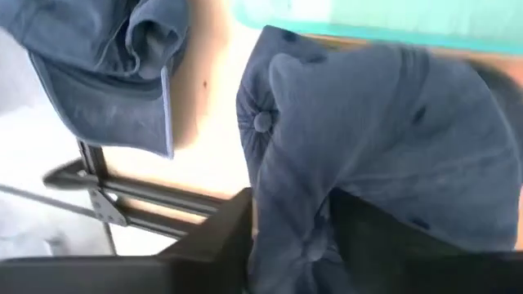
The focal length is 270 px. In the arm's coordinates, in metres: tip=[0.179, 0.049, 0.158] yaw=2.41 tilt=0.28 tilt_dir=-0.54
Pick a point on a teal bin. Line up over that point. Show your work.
Teal bin: at (471, 24)
Going straight down, the gripper lands at: (288, 195)
Error right in the picture ≈ 0.111 m
Error up in the picture ≈ 0.068 m
Picture right, in the arm's axes = (cos(yaw), sin(yaw)) = (cos(2.41), sin(2.41)) = (-0.744, 0.668)
Picture up, in the arm's axes = (-sin(yaw), cos(yaw)) = (-0.668, -0.744)
Move = error right * picture right + error up * picture up = 0.111 * (-0.744, 0.668) + 0.068 * (-0.668, -0.744) = (-0.128, 0.024) m
New position = tip + move = (0.179, 0.049) + (-0.128, 0.024) = (0.051, 0.073) m
Distance to move = sqrt((-0.128)^2 + 0.024^2) = 0.130 m
Lined up to begin with (within 0.02 m)? 0.130 >= 0.02, so no
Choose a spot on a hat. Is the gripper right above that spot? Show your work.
Hat: at (104, 45)
Going straight down, the gripper lands at: (288, 195)
Error right in the picture ≈ -0.200 m
Error up in the picture ≈ 0.056 m
Picture right, in the arm's axes = (cos(yaw), sin(yaw)) = (cos(2.41), sin(2.41)) = (-0.744, 0.668)
Picture up, in the arm's axes = (-sin(yaw), cos(yaw)) = (-0.668, -0.744)
Move = error right * picture right + error up * picture up = -0.200 * (-0.744, 0.668) + 0.056 * (-0.668, -0.744) = (0.111, -0.175) m
New position = tip + move = (0.179, 0.049) + (0.111, -0.175) = (0.290, -0.126) m
Distance to move = sqrt(0.111^2 + (-0.175)^2) = 0.207 m
Lined up (within 0.02 m)? 0.207 >= 0.02, so no
